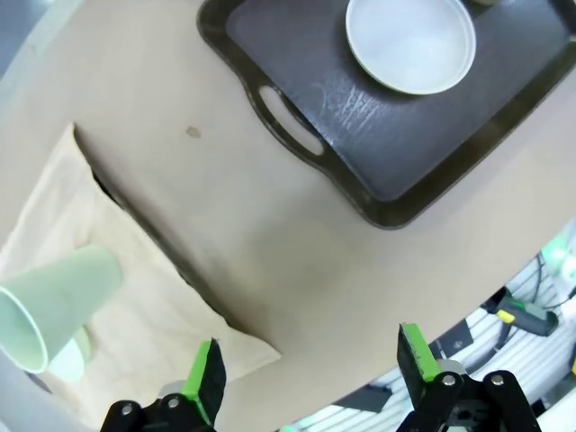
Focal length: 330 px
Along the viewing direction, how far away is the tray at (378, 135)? 12.1 inches
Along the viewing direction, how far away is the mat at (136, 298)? 13.1 inches
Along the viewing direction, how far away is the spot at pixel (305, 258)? 13.5 inches
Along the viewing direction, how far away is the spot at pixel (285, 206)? 12.9 inches
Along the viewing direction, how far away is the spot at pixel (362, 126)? 12.0 inches
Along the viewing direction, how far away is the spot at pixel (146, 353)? 14.0 inches
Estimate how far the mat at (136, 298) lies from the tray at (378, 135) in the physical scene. 12.2 inches
